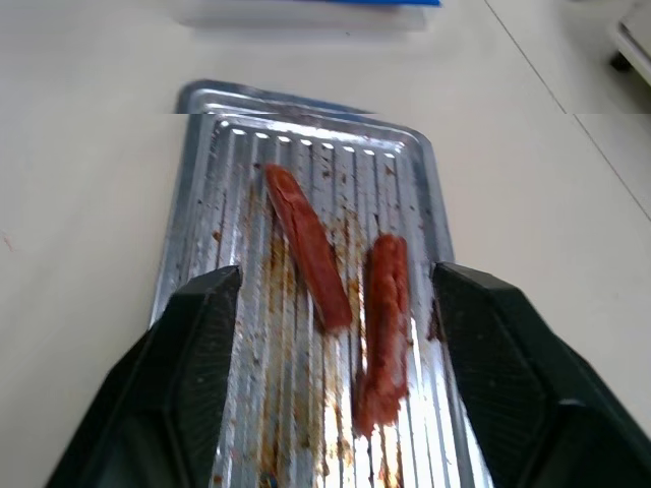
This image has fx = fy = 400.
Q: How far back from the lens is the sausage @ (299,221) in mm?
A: 191 millimetres.
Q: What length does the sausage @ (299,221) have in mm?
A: Around 87 millimetres, longest side.
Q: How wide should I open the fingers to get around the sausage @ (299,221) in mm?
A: Somewhere near 18 millimetres.
